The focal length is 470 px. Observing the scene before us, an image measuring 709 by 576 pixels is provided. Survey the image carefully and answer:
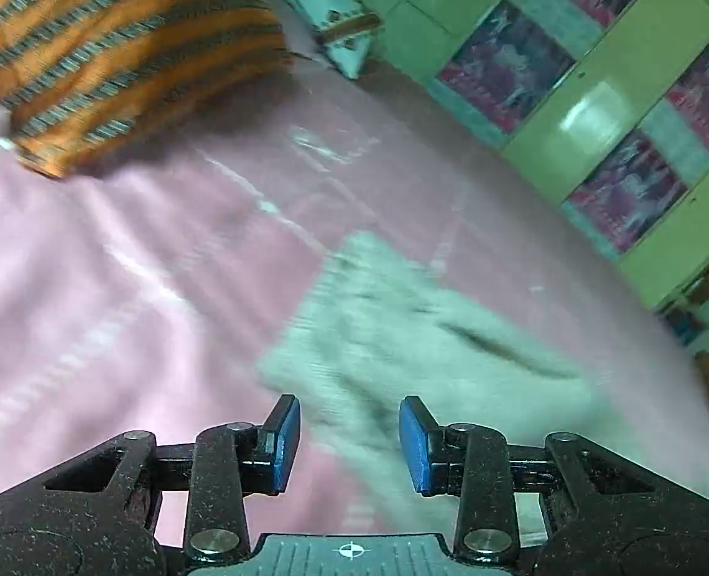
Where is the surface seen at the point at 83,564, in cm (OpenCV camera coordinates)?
(-3.7, 3.8, 4.8)

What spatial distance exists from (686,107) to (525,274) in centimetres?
158.5

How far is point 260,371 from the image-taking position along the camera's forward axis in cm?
22.2

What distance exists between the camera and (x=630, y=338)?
0.822 meters

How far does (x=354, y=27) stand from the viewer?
0.744 metres

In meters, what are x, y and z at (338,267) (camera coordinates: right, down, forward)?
(-0.012, -0.014, 0.332)

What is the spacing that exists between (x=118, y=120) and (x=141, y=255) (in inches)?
3.61

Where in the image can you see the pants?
(414, 325)

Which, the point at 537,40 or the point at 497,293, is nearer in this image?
the point at 497,293

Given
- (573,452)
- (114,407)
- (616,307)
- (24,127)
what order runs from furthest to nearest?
(616,307) → (24,127) → (114,407) → (573,452)

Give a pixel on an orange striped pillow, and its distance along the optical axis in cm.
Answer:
(115,20), 22.2 cm

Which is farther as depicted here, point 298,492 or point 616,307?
point 616,307

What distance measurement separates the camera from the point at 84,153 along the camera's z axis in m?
0.231

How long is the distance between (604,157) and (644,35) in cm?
55.3

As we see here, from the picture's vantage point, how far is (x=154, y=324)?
0.647 feet

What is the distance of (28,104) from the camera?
0.208m

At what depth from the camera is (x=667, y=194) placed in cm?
165.6

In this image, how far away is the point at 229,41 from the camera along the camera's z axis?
1.130 feet

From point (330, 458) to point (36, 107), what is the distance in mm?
253
